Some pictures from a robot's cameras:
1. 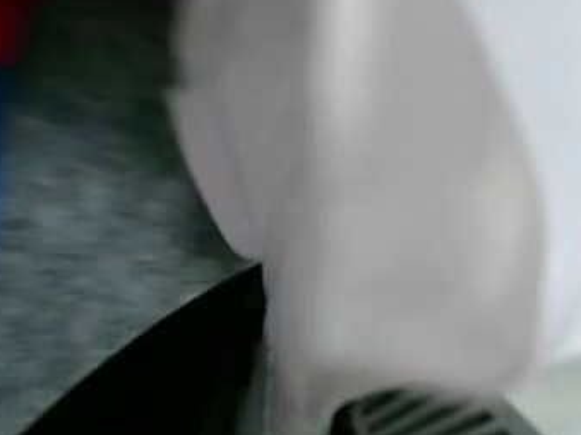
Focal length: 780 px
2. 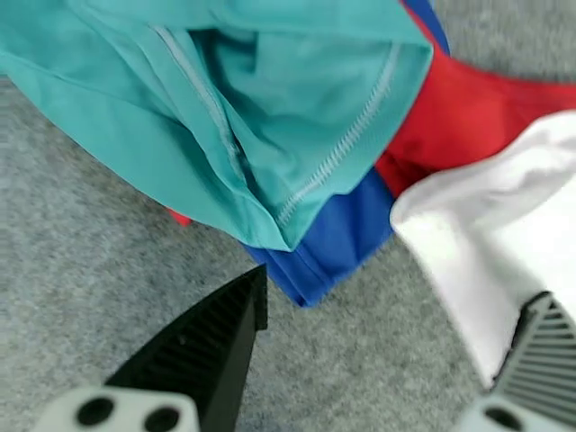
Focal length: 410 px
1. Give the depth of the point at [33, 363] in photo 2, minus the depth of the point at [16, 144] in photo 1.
7.4 cm
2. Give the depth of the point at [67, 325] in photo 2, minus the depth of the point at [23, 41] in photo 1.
8.2 cm
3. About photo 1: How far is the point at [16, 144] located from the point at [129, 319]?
3.7 cm
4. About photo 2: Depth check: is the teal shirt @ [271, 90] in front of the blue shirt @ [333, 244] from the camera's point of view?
Yes
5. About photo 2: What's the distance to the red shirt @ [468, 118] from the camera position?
18.1 cm
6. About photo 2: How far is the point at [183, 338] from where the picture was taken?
9.5 cm
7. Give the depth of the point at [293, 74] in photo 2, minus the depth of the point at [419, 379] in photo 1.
6.7 cm
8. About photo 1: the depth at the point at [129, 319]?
14.2 cm
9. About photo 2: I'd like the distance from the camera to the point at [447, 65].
18.0 cm
